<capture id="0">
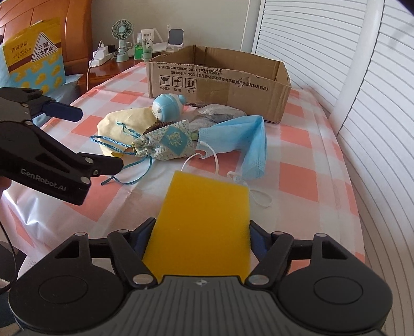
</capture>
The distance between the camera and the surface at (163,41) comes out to 33.2 inches.
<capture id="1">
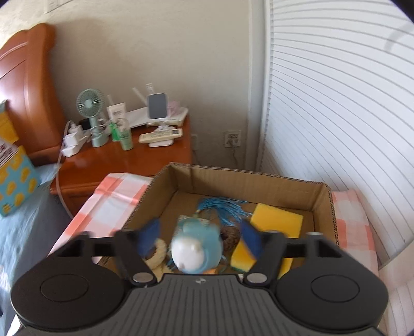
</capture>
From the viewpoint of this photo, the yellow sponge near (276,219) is 9.2 inches away.
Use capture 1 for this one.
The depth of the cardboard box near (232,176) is 10.9 inches.
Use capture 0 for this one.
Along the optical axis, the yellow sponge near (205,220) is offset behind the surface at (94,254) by 1.8 inches.
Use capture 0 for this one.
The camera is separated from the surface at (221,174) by 9.0 inches.
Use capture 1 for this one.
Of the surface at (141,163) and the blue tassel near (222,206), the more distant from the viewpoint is the surface at (141,163).
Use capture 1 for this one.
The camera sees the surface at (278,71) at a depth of 22.4 inches.
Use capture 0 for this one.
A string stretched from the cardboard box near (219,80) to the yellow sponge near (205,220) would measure 9.5 inches.
